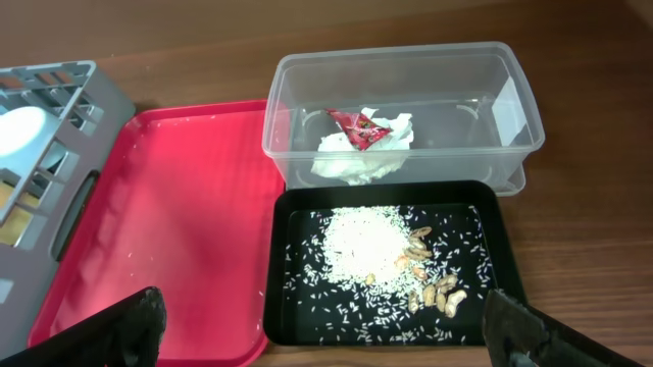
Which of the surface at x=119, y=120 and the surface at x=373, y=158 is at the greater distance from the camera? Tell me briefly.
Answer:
The surface at x=119, y=120 is further away.
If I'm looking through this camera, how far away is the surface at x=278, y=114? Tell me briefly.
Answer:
Roughly 44.0 centimeters from the viewpoint.
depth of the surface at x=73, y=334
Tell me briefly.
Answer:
6.4 centimeters or so.
